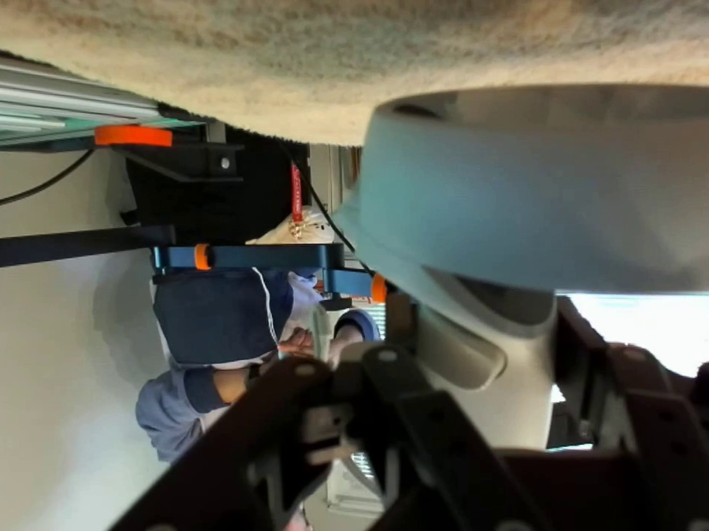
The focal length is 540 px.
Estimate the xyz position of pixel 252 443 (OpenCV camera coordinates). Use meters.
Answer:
(-0.018, 0.031, 0.094)

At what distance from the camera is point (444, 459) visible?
8.3 centimetres

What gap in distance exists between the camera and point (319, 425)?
115 mm

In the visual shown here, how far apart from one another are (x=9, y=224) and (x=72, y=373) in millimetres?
380

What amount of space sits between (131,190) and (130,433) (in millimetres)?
636

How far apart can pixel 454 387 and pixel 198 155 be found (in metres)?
0.280

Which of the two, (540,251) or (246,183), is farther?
(246,183)

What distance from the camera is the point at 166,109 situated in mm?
275

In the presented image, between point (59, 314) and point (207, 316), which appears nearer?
point (207, 316)

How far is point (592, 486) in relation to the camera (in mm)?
86

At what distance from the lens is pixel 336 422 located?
0.117 m

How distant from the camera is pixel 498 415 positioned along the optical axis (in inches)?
5.47

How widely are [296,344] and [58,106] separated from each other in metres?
0.884

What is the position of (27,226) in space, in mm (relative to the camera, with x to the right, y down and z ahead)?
(-670, -81, 1144)

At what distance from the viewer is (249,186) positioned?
112.8 cm

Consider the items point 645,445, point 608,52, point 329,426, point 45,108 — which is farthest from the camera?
point 45,108

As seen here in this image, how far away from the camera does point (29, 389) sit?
3.905 feet

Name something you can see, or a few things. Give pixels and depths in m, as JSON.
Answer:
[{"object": "white game console", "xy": [588, 210], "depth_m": 0.097}]
